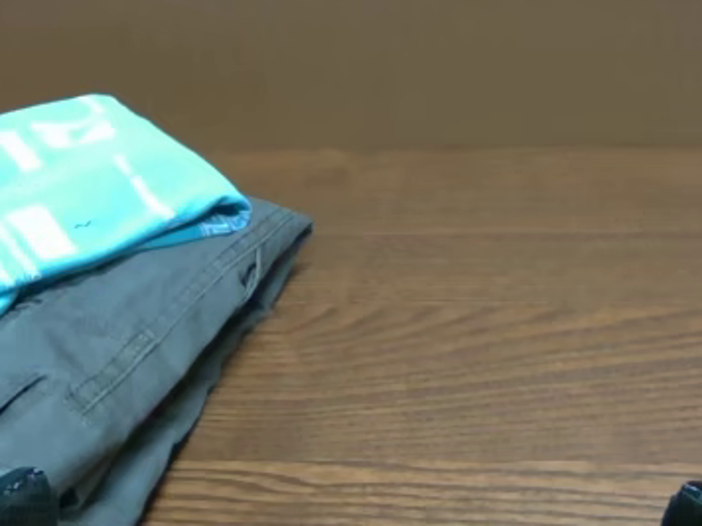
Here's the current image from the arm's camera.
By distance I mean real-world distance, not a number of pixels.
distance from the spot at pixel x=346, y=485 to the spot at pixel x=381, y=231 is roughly 23.1 centimetres
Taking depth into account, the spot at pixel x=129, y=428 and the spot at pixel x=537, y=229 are 32.4 centimetres apart.
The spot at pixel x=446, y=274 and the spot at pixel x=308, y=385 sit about 13.4 centimetres from each other.
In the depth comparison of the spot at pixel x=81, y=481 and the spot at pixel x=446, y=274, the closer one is the spot at pixel x=81, y=481.
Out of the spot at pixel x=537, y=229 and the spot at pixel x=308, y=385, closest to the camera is the spot at pixel x=308, y=385.
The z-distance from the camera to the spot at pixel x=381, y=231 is 48.1 centimetres.
